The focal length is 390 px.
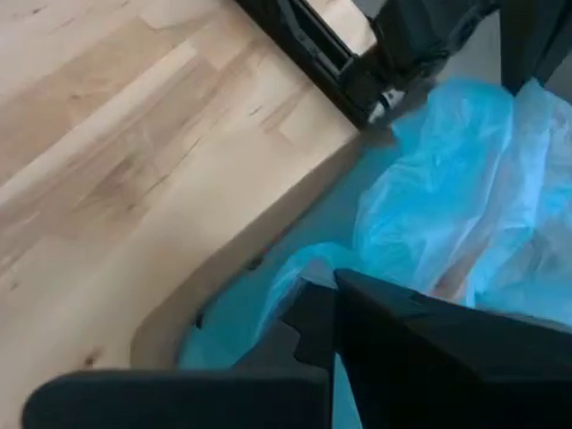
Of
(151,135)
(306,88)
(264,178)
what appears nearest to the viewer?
(151,135)

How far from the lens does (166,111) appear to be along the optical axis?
0.368m

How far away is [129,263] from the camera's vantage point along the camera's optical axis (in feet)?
1.030

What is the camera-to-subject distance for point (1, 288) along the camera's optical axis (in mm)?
266

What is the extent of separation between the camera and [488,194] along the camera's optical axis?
0.184 meters

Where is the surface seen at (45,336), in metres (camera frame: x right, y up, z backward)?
(-0.167, -0.085, -0.271)

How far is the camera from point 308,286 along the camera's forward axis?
0.306 ft

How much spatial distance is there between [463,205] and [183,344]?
244 mm

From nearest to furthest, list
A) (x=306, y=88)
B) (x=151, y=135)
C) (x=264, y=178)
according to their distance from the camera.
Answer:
(x=151, y=135)
(x=264, y=178)
(x=306, y=88)

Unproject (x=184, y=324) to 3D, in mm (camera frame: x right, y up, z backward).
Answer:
(-84, -92, -324)

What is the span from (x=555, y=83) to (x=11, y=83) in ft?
12.240

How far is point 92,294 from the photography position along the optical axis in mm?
294

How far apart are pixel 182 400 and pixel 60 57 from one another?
37.5cm

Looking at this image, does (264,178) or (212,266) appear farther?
(264,178)

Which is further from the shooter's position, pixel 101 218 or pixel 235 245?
pixel 235 245

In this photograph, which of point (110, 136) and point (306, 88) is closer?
point (110, 136)

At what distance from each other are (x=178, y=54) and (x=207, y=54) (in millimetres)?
33

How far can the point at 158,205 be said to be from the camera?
0.339 m

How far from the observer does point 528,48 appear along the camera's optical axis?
0.164 meters

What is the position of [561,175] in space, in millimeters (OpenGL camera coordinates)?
(151, 21, -209)

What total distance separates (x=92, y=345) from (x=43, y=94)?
20.1cm

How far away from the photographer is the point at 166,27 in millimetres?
393

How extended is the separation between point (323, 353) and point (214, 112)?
36.4 centimetres
